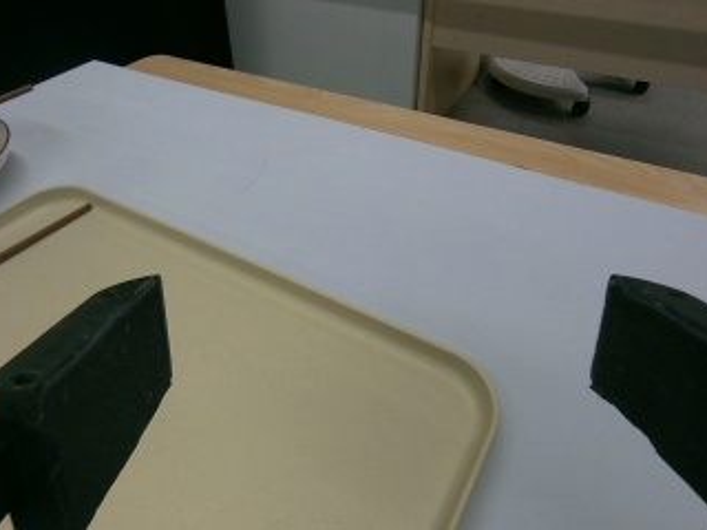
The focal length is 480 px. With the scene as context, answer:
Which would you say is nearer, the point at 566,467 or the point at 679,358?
the point at 679,358

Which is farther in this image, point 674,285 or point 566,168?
point 566,168

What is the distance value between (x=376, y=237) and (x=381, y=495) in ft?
0.590

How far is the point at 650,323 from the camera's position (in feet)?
0.280

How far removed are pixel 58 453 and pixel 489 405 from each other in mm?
209

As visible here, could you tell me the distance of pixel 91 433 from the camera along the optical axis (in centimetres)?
6.7

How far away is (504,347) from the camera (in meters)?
0.273

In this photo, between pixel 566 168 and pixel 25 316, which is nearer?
pixel 25 316

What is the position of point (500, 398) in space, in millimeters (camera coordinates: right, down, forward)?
(75, 69, 250)

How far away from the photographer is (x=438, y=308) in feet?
0.969

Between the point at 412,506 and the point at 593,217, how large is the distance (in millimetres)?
255

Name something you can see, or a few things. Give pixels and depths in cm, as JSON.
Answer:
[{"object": "tray", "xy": [334, 374], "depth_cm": 25.8}]

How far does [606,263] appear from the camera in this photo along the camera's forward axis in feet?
1.060

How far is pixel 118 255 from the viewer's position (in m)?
0.329

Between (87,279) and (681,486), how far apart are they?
0.349m

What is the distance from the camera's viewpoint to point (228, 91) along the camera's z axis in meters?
0.567

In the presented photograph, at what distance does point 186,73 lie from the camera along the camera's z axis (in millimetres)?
606

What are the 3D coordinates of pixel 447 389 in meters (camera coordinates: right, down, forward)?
(0.049, 0.065, 0.251)
